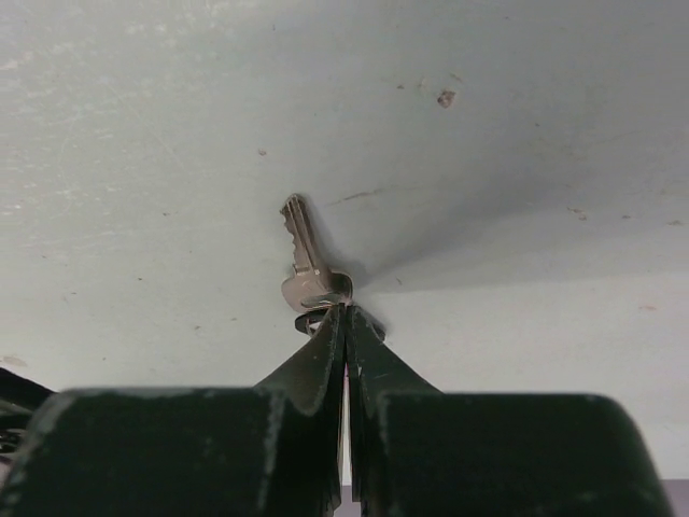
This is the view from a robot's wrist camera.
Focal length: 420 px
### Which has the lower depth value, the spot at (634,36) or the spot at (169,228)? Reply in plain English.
The spot at (634,36), by the look of it.

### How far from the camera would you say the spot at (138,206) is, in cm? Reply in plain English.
Roughly 12.6 cm from the viewpoint.

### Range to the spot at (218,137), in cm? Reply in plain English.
10.5 cm, roughly.

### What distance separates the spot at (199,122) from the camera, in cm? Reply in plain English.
Close to 10.2 cm.

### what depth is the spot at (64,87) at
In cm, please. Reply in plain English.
It's roughly 9.5 cm from the lens.

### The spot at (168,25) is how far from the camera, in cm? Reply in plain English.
8.3 cm, roughly.

